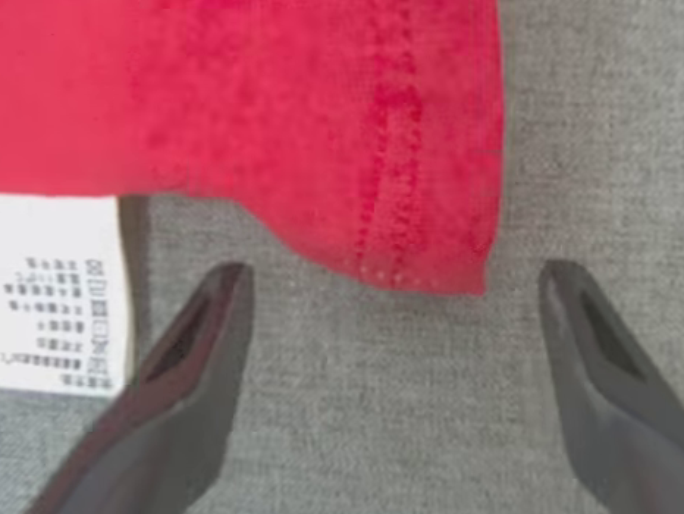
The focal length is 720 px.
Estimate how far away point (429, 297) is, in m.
0.11
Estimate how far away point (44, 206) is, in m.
0.11
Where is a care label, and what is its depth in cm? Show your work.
Location: (47, 290)
Edges: (48, 393), (52, 199)
Size in the image = √((52 − 48)² + (393 − 199)²) = 194 px
Physical size ≈ 3.1 cm
Depth = focal length × physical size / size in the image = 720 × 3.1 / 194 = 11.5 cm
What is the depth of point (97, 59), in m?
0.11
